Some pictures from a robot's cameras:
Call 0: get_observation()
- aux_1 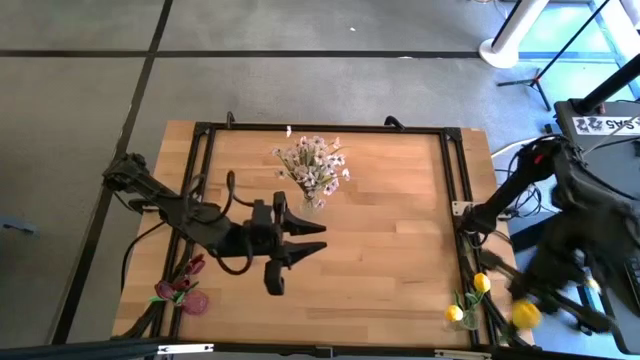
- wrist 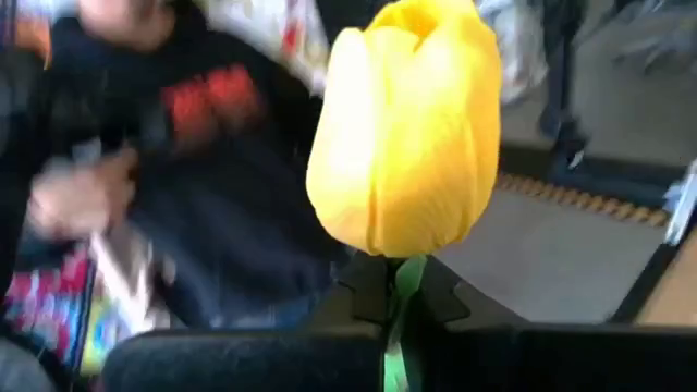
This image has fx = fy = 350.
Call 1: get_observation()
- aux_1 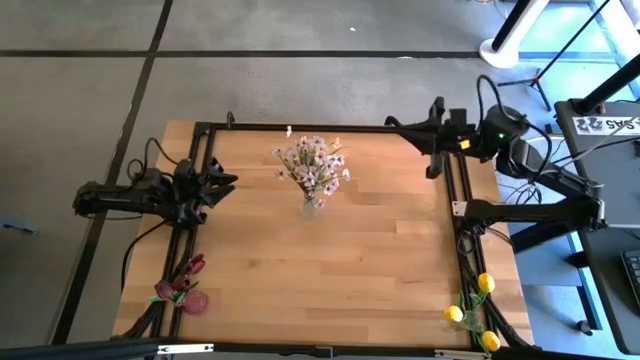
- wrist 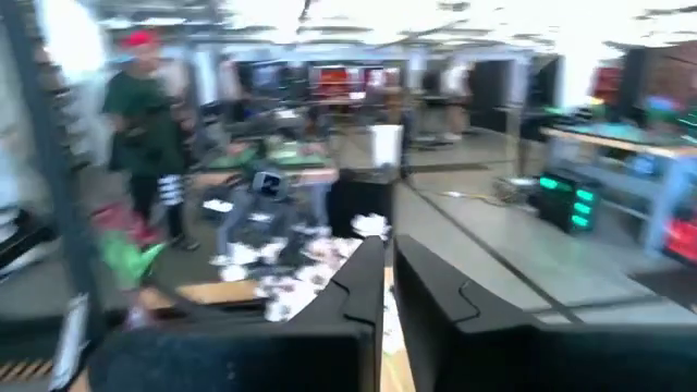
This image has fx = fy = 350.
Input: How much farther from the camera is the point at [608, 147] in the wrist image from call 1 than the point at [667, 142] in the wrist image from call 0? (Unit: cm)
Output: 111.5 cm
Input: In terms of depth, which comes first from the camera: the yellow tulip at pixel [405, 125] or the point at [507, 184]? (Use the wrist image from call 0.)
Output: The yellow tulip at pixel [405, 125]
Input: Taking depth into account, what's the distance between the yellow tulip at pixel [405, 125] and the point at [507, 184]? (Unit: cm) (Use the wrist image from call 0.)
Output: About 245.6 cm
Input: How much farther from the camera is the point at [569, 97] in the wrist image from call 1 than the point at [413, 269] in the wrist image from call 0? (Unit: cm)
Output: 365.6 cm
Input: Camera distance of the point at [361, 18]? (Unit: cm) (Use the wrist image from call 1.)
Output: About 450.9 cm
